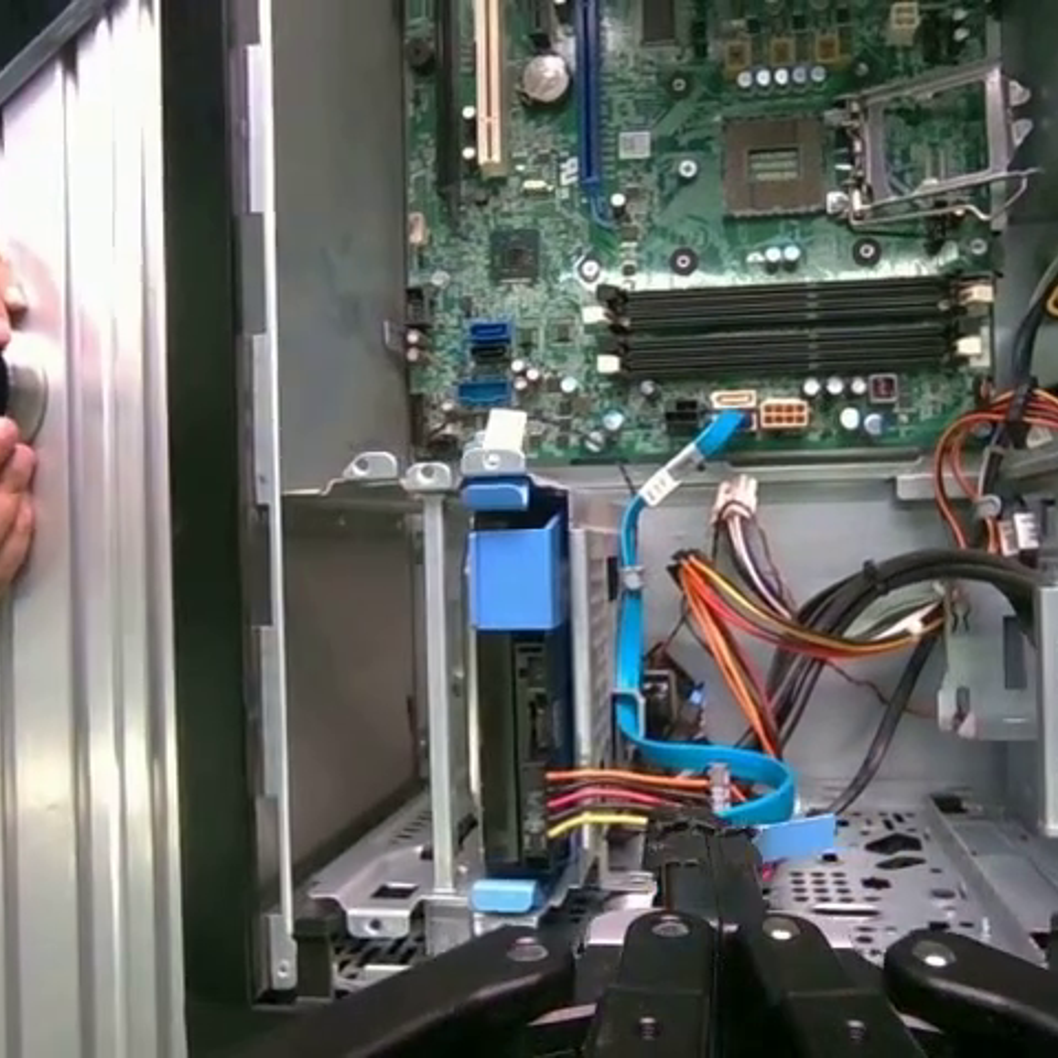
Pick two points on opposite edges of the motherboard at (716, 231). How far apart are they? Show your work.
Real size ~ 24.6 cm
Edge pixels: (411, 231), (995, 231)
Size in pixels = 995 - 411 = 584 px
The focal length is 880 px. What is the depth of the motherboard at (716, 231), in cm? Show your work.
Distance from the camera = focal length * real size / size in pixels = 880 * 24.6 / 584 = 37.1 cm
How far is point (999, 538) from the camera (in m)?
0.328
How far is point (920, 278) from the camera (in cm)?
35.1
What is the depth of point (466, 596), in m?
0.244
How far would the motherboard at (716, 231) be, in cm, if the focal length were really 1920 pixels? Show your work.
Distance from the camera = focal length * real size / size in pixels = 1920 * 24.6 / 584 = 80.9 cm
